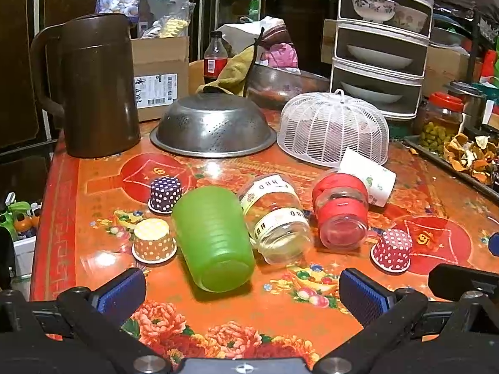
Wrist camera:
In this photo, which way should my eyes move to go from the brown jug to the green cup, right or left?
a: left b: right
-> b
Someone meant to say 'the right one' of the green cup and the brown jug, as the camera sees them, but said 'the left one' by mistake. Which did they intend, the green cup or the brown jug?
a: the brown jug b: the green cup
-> b
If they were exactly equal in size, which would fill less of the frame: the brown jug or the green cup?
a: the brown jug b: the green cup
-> a
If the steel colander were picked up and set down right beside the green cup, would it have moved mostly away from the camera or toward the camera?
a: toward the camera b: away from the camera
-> a
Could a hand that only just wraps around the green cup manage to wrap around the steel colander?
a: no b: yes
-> a
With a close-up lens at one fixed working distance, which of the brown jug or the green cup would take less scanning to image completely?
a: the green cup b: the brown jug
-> a
